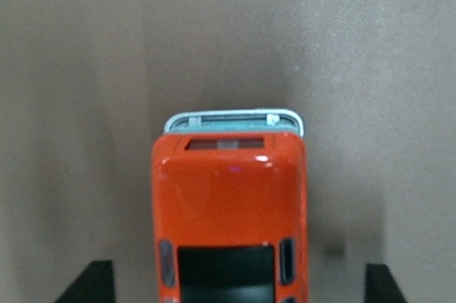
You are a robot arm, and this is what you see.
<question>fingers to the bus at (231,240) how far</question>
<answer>My estimate: 5cm.</answer>
